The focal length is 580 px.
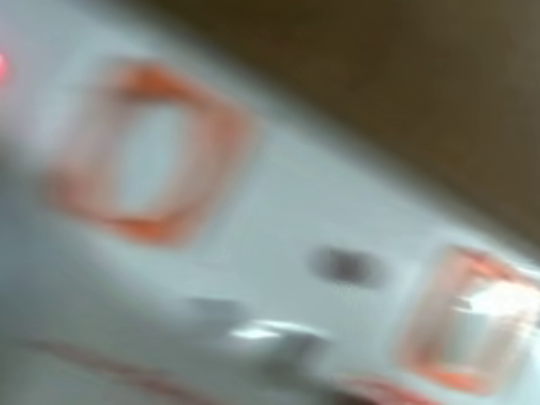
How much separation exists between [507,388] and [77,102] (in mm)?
104

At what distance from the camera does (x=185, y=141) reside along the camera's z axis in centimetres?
10.6

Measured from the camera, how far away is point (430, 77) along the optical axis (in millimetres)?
102

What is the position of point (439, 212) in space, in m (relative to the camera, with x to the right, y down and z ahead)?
(0.034, 0.002, 0.110)

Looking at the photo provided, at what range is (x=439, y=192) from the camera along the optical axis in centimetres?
10.9

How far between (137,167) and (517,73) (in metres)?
0.070

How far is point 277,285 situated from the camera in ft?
0.375

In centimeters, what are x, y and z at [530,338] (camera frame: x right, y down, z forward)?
(5.7, 3.0, 11.7)

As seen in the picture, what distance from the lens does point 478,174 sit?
108 mm

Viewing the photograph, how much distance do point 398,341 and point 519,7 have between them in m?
0.069

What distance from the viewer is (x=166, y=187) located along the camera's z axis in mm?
108

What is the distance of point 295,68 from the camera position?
10.2 cm

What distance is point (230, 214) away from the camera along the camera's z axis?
110 mm

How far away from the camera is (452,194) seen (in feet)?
0.358

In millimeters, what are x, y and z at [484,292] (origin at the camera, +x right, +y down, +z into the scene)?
(45, 19, 114)

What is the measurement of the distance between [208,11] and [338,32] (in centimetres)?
2.1

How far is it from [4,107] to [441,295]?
0.280ft

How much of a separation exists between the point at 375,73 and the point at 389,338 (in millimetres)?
54
